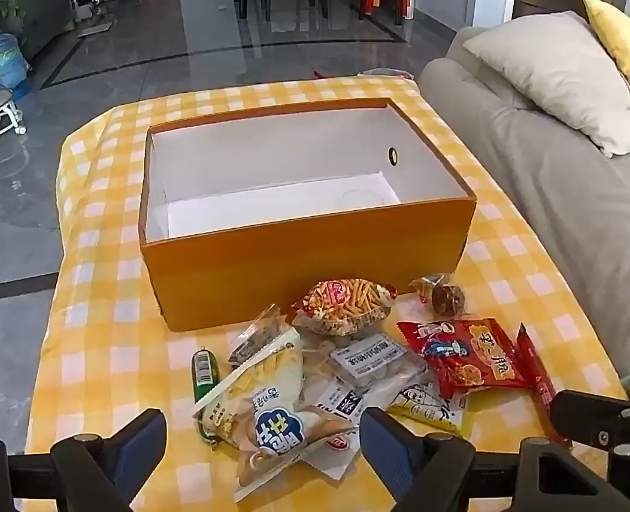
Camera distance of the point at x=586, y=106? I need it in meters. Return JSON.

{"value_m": 0.713}

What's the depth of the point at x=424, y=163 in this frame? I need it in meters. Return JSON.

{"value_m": 0.474}

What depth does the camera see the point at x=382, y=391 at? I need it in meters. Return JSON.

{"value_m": 0.349}

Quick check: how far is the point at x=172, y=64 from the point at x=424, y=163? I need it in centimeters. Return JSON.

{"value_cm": 205.0}

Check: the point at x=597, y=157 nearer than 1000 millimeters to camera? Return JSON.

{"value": true}

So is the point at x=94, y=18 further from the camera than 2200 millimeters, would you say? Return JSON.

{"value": true}

